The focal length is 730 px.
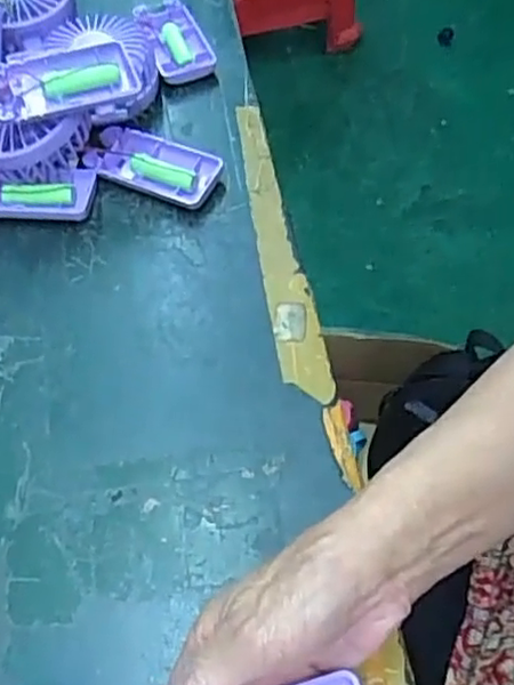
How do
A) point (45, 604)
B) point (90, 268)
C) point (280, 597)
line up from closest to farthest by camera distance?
point (280, 597)
point (45, 604)
point (90, 268)

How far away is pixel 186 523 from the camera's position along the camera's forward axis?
0.379m

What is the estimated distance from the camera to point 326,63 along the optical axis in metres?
1.722

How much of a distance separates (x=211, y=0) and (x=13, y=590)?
0.508 m

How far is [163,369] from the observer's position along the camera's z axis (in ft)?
1.404

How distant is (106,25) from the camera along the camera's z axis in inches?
21.19

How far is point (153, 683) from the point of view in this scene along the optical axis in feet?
1.110

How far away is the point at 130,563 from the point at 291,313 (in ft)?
0.567

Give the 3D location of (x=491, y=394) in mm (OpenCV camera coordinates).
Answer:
(108, 24, 349)

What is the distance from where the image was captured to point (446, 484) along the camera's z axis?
1.033 ft

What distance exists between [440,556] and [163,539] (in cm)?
13.8

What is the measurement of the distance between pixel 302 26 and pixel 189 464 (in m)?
1.584

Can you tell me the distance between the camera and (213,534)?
376mm

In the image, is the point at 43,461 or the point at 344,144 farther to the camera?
the point at 344,144

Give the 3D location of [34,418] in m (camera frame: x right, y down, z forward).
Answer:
(-0.128, 0.043, 0.413)

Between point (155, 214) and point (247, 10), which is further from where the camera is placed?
point (247, 10)

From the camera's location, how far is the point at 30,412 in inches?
16.35

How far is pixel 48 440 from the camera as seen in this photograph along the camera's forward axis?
405 mm

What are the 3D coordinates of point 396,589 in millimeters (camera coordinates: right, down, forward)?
(56, 100, 305)

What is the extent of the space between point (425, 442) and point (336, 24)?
165.5cm

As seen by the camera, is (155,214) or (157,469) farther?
(155,214)

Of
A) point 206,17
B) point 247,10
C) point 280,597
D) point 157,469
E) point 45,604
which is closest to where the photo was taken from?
point 280,597

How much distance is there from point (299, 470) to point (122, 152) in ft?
0.852
